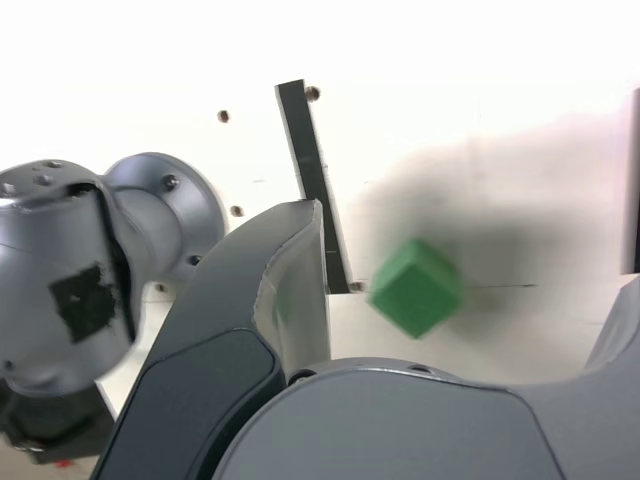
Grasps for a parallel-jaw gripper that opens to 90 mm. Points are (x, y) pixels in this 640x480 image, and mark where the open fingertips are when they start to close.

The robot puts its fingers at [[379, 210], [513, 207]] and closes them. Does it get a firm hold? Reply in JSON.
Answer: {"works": false, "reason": "misses"}

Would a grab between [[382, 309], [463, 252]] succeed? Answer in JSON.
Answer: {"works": true}

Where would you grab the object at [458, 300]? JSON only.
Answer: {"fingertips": [[366, 306], [472, 245]]}

